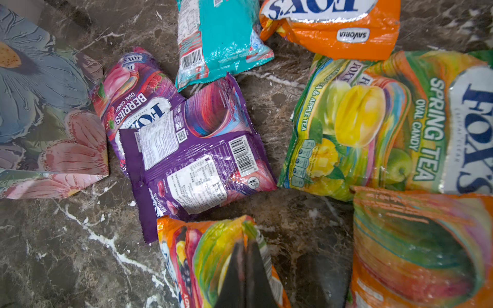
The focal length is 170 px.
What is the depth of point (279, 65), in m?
0.202
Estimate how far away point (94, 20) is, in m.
0.374
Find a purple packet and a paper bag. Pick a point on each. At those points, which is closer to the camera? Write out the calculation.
Purple packet: pixel (197, 170), depth: about 17.6 cm
Paper bag: pixel (48, 111), depth: about 22.9 cm
Depths: 17.6 < 22.9
Closer to the camera: purple packet
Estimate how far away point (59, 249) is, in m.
0.281
